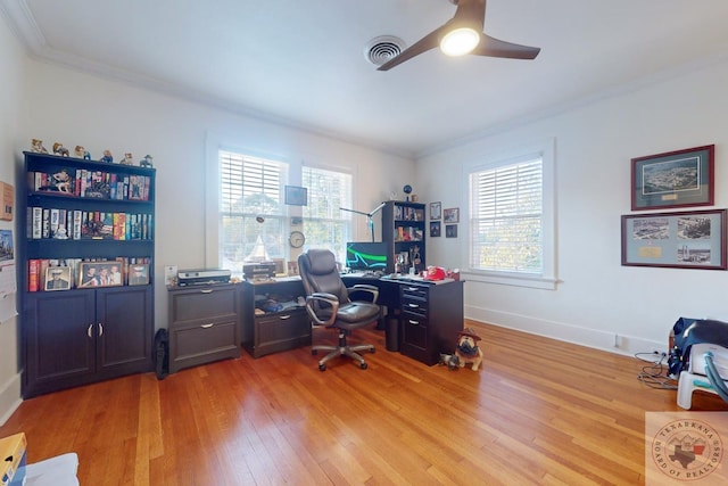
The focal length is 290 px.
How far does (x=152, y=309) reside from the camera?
8.27 feet

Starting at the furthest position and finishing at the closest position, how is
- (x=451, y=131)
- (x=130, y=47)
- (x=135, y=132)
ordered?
1. (x=451, y=131)
2. (x=135, y=132)
3. (x=130, y=47)

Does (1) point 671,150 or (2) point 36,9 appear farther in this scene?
(1) point 671,150

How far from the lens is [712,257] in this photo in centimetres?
248

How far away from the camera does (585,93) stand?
301 cm

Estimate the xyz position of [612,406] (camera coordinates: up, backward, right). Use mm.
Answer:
(-1123, -2004, 1703)

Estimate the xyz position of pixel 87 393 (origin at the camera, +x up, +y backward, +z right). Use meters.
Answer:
(-1.12, -2.19, -2.07)

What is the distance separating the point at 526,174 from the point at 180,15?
373 cm

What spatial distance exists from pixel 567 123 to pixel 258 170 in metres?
3.55

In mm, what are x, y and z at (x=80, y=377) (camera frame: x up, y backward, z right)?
(-1042, -2270, -2203)

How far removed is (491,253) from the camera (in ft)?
13.1

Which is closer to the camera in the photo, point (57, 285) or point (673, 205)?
point (57, 285)

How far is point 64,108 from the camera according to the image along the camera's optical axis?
95.7 inches

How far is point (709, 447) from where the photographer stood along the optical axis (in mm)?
1622

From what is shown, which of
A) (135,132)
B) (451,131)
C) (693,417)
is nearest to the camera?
(693,417)

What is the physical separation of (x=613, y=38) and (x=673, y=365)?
254cm

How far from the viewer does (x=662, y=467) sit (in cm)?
147

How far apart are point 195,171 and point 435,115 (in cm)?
275

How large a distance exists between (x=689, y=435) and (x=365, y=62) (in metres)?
3.35

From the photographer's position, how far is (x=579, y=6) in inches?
74.0

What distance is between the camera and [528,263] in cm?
365

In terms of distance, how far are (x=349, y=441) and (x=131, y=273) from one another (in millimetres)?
2239
